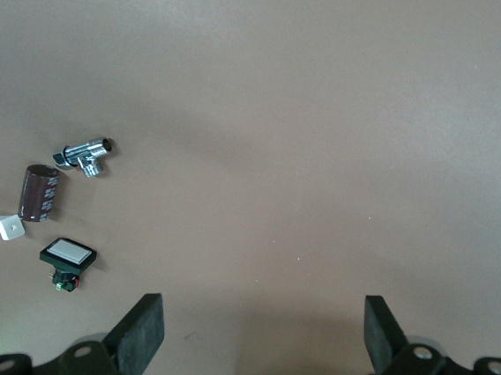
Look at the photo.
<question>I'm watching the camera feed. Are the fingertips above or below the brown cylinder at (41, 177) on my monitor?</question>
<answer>The fingertips appear below the brown cylinder at (41, 177) in the picture.</answer>
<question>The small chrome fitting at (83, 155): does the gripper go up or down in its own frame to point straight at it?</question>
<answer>It's up in the gripper's frame.</answer>
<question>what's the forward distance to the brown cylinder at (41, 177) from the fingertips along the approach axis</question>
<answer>Roughly 21 centimeters ahead of the tips.</answer>
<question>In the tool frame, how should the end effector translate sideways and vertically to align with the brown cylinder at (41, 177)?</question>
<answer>You'd move 26 centimeters to the left and 5 centimeters up.</answer>
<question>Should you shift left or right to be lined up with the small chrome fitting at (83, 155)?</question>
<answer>Left, I think.</answer>
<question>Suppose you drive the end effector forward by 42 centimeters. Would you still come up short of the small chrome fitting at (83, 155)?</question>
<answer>No</answer>
